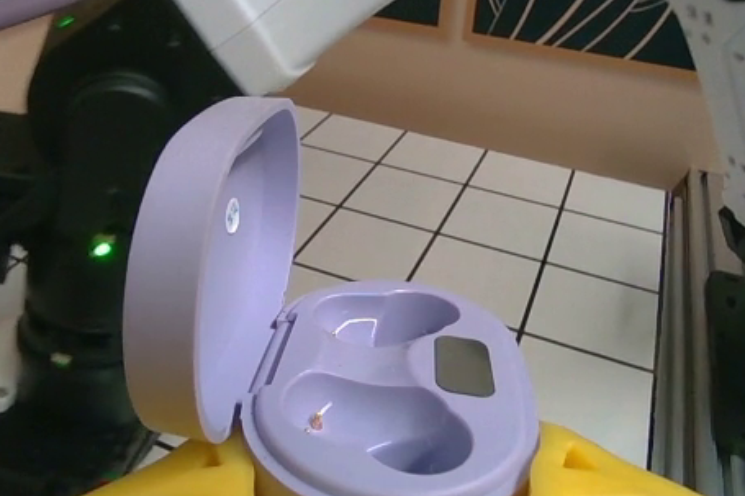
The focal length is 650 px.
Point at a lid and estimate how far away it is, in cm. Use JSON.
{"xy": [234, 208], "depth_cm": 10.4}
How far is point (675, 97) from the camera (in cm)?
71.0
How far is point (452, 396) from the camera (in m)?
0.09
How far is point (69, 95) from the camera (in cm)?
20.4
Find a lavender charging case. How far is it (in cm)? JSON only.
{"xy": [380, 400], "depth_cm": 9.1}
